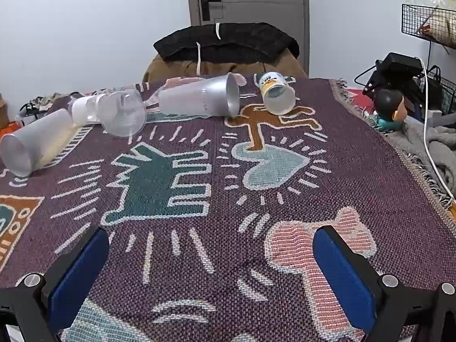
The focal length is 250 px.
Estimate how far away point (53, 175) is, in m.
0.35
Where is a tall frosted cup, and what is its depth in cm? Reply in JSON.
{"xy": [200, 101], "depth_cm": 43.8}
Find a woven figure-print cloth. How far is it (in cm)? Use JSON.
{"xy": [190, 187], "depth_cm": 30.0}
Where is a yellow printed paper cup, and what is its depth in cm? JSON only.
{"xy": [277, 93], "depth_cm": 43.5}
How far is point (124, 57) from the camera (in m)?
1.71
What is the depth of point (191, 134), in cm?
41.8
